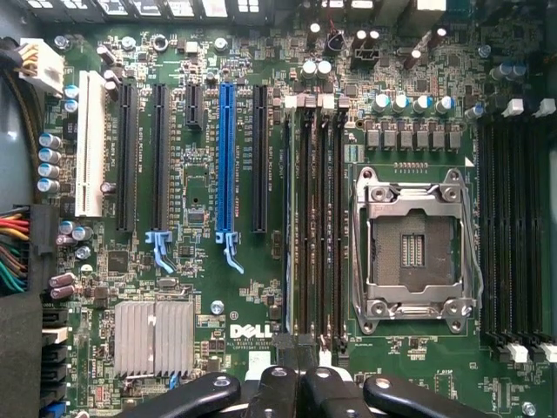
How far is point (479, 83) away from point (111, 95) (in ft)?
0.768

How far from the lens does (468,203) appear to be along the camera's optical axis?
0.709ft

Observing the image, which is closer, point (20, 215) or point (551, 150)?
point (20, 215)

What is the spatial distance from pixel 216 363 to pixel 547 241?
0.224m

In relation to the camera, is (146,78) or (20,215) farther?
(146,78)

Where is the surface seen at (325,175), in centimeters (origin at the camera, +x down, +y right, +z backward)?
(-2.3, 2.9, -21.4)

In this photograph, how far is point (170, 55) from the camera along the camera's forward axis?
0.217m

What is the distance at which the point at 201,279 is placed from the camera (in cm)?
21.1

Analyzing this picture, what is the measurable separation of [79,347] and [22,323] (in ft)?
0.152

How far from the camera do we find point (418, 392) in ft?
0.279

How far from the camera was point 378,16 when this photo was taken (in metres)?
0.211

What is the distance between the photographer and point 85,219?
21.0 cm

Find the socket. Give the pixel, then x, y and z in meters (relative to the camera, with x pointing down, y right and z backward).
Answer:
(413,247), at (0.022, 0.085, -0.214)

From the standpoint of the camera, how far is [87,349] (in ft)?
0.682

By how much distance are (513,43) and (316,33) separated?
0.436 ft

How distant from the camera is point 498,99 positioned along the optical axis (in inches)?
8.05

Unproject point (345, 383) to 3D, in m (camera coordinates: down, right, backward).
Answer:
(0.047, 0.018, -0.093)

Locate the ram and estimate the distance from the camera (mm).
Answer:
[289,225], 211 mm
